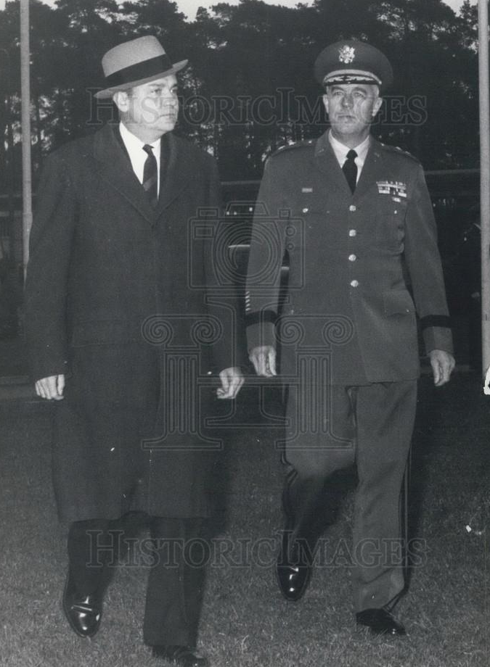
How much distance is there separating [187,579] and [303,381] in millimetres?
916

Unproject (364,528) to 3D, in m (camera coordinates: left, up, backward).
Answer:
(-0.48, -0.78, -4.96)

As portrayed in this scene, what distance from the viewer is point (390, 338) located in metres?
4.92

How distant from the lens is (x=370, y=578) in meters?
4.82

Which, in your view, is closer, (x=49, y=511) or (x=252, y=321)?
(x=252, y=321)

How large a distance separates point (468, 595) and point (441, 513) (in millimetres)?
1308

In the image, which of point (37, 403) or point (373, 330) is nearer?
point (373, 330)

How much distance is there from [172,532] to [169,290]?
35.5 inches

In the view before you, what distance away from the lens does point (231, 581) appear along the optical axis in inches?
209

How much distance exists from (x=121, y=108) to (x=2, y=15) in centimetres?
53

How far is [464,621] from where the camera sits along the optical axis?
4.70 meters

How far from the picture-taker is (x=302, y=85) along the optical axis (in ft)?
15.4

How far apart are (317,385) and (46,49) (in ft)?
5.45

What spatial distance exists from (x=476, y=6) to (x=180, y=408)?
6.12 ft

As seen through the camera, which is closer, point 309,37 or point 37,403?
point 309,37

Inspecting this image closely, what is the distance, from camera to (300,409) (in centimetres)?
496

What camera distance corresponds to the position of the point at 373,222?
490 centimetres

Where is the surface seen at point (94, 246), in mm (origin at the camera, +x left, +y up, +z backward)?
(552, 319, -4529)

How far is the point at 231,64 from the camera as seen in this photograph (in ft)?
15.0

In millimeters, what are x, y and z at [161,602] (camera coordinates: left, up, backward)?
(306, -987, -4523)

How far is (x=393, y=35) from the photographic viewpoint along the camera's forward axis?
4.73 m
